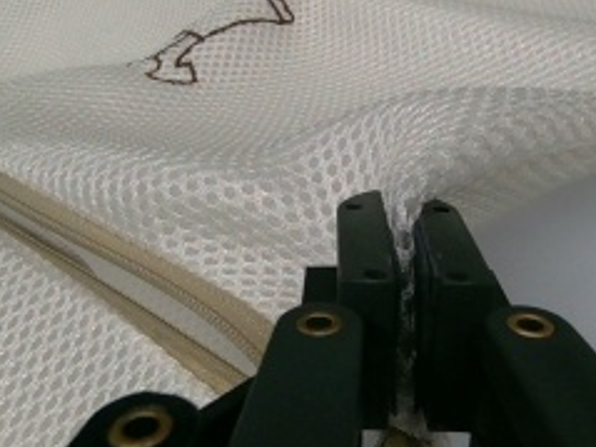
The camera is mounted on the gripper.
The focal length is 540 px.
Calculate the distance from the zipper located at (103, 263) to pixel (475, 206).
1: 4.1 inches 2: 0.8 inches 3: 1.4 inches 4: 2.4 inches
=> 1: 4.1 inches
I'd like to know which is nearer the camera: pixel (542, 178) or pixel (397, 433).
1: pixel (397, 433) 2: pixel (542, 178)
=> 1: pixel (397, 433)
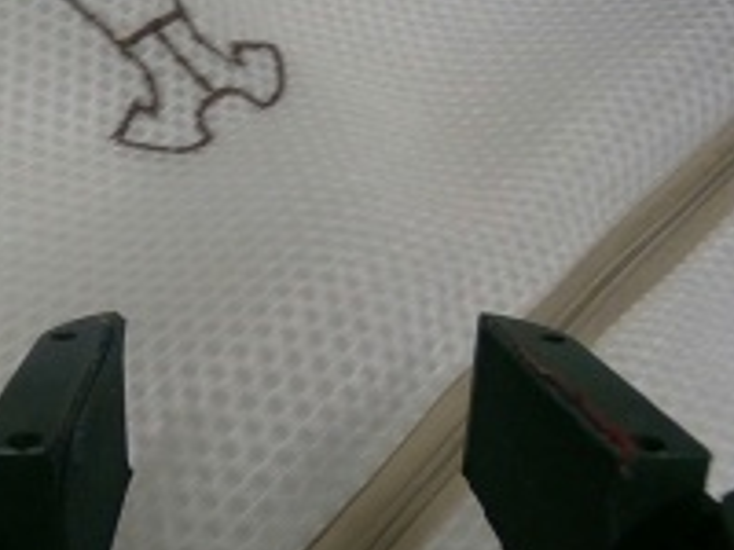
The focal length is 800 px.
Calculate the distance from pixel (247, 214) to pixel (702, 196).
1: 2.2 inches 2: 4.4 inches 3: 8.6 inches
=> 2: 4.4 inches
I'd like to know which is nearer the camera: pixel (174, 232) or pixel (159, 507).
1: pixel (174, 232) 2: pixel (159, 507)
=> 2: pixel (159, 507)
